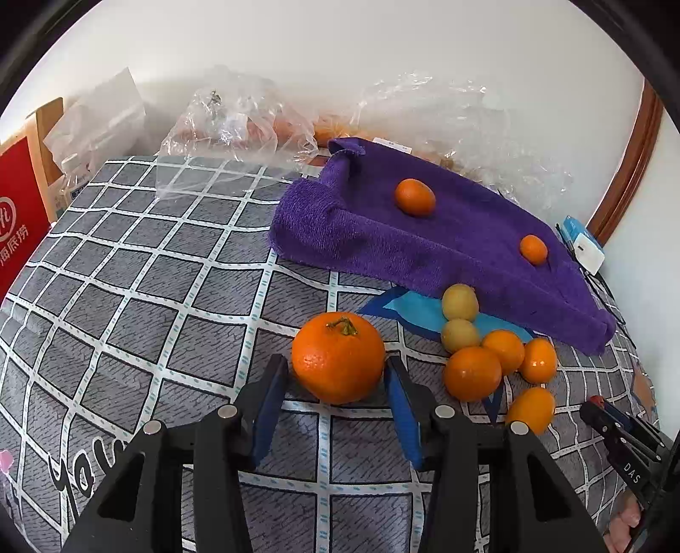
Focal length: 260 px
(1) Say the depth of the stem near (348, 329).
Options: 29.9 cm | 50.0 cm | 10.7 cm | 17.9 cm
Solution: 10.7 cm
(2) The big orange near (338, 350) or the purple towel near (341, 221): which one is farther away from the camera?
Options: the purple towel | the big orange
Solution: the purple towel
(3) the big orange near (338, 350) broader than 1.8 cm
Options: No | Yes
Solution: Yes
